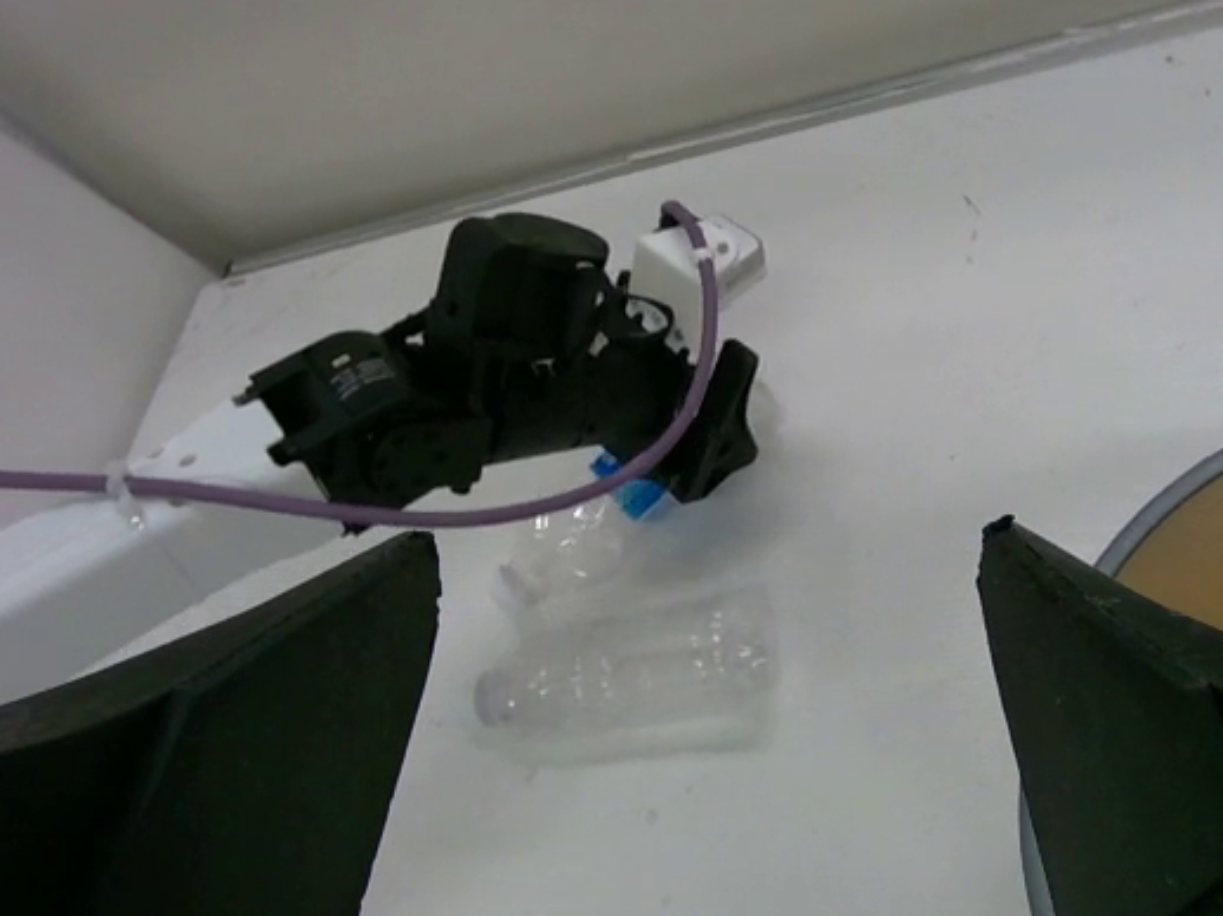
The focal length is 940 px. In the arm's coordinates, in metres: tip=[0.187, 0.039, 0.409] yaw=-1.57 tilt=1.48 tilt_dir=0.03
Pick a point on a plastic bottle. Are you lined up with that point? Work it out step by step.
Plastic bottle: pixel (692, 659)
Going straight down, the gripper lands at: (1035, 882)
Error right in the picture ≈ -0.182 m
Error up in the picture ≈ 0.137 m
Picture right, in the arm's axes = (cos(yaw), sin(yaw)) = (cos(-1.57), sin(-1.57)) = (0.001, -1.000)
Picture up, in the arm's axes = (-sin(yaw), cos(yaw)) = (1.000, 0.001)
Move = error right × picture right + error up × picture up = -0.182 × (0.001, -1.000) + 0.137 × (1.000, 0.001) = (0.137, 0.182) m
Target = tip + move = (0.187, 0.039) + (0.137, 0.182) = (0.324, 0.221) m
Length of the move = √(0.137² + 0.182²) = 0.228 m
Lined up (within 0.02 m)? 0.228 ≥ 0.02, so no
